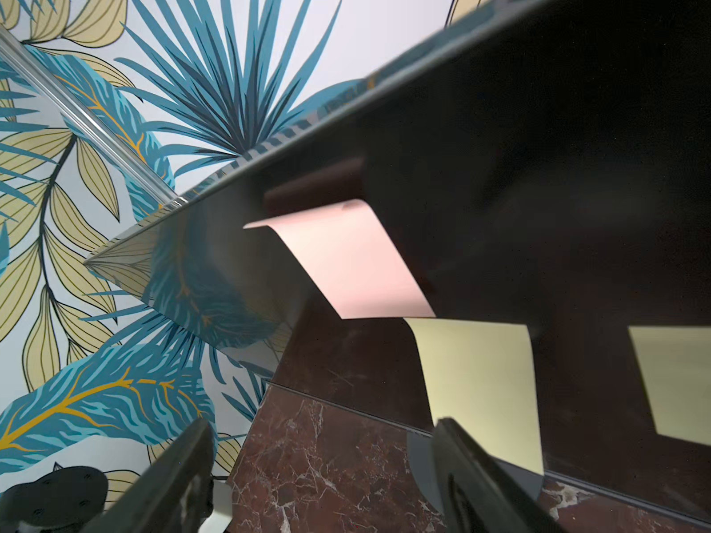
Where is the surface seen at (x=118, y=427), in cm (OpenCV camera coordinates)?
(-49.9, 31.5, 57.6)

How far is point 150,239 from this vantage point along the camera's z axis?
0.194 metres

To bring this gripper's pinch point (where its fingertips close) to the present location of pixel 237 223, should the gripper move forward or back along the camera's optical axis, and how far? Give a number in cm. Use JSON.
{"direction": "forward", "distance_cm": 4.3}

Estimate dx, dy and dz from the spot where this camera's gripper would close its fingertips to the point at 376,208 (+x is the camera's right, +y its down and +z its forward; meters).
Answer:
(0.017, -0.068, 0.006)

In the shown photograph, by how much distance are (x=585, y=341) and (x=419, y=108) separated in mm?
103

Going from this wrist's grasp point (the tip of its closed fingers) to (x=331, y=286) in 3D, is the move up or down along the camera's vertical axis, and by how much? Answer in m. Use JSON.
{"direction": "up", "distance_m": 0.040}

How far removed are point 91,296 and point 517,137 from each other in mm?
769

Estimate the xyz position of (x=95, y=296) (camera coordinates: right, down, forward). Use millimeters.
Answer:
(-549, 58, 567)

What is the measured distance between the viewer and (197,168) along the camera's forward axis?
24.47 inches

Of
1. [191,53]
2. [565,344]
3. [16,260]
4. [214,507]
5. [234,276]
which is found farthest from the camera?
[16,260]

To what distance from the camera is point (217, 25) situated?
0.406 metres

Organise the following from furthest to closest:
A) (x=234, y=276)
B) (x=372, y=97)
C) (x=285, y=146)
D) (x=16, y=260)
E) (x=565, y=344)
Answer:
(x=16, y=260)
(x=234, y=276)
(x=565, y=344)
(x=285, y=146)
(x=372, y=97)

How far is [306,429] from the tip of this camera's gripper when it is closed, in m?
0.656

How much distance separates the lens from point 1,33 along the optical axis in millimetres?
476

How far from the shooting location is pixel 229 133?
534 mm

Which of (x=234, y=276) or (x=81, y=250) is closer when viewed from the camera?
(x=234, y=276)

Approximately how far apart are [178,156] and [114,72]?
16.8cm

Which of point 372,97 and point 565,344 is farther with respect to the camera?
point 565,344

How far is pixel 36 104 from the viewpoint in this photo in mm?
523

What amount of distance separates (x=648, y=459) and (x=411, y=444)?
402mm

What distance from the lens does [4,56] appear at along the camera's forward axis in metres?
0.487

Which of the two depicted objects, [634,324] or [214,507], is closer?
[634,324]

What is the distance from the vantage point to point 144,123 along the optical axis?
1.861 ft

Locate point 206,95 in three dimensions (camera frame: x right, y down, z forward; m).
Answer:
(-0.262, -0.278, 0.488)

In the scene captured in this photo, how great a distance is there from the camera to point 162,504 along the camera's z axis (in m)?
0.063

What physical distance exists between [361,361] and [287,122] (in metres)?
0.403

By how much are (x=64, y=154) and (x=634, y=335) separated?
86.2 cm
